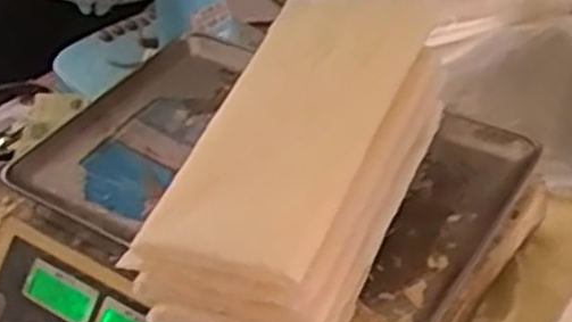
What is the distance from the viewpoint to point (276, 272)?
17.36 inches

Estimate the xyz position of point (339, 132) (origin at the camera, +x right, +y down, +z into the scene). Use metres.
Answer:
(0.033, -0.017, 0.513)

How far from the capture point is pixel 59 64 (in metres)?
1.05

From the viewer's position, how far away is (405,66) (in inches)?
21.82

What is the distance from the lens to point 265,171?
1.624 feet

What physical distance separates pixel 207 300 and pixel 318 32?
0.21m

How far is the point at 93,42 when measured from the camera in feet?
3.45

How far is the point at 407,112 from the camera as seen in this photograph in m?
0.56

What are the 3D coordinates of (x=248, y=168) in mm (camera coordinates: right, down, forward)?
(-23, 5, 500)

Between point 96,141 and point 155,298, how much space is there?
0.675 feet

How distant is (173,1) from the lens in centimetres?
96.6

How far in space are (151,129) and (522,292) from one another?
32.0 centimetres

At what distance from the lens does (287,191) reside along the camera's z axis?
0.48 m

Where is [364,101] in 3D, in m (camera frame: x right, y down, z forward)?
(0.050, -0.038, 0.530)

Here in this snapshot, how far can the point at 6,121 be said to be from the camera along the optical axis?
3.190 ft

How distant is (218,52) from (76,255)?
0.874 ft
